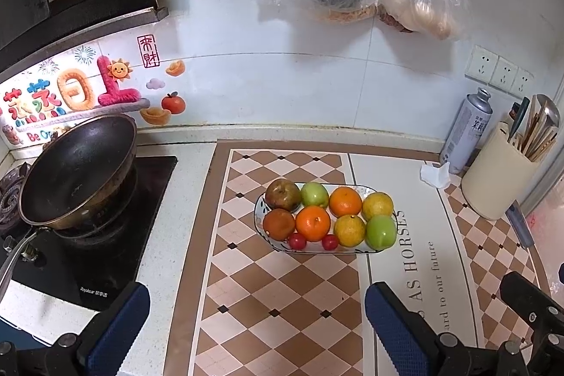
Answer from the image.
Does the photo show a brown pear? Write 1 for yes and 0 for no.

1

Where in the image do you see a black wok, and how far from the camera (in centimeters)?

80,170, 53.4 cm

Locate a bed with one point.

Bed not found.

